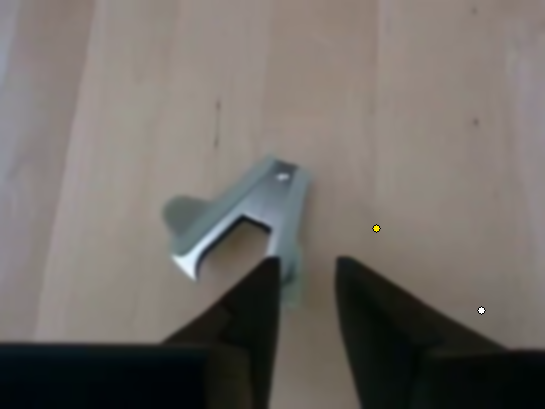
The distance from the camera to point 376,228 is 6 inches.
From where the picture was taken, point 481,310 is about 5 inches away.
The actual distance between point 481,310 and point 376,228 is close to 2 inches.
